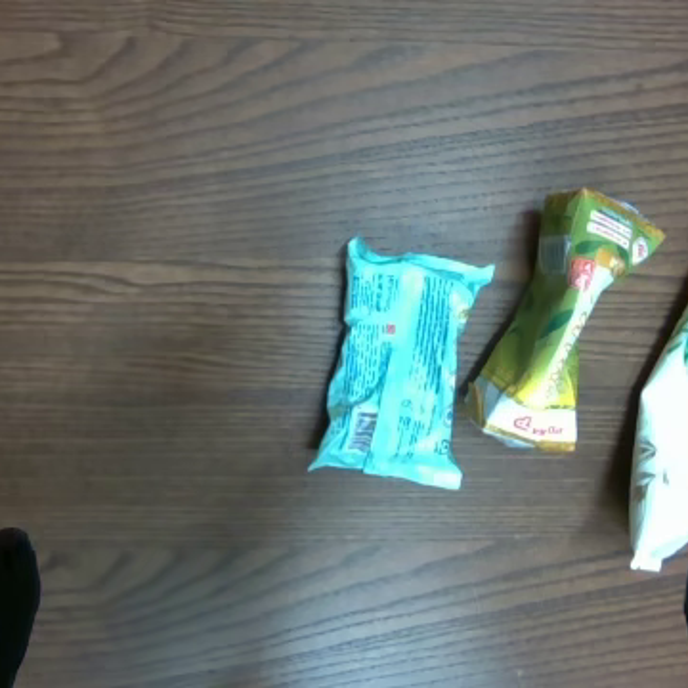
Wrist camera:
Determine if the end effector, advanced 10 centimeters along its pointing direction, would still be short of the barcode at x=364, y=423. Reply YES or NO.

YES.

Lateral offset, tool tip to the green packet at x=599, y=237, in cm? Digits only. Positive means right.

+11.9

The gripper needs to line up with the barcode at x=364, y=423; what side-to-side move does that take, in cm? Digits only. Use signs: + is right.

+0.7

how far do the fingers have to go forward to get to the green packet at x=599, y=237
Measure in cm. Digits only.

21.8

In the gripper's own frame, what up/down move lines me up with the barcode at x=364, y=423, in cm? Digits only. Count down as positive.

+11.0

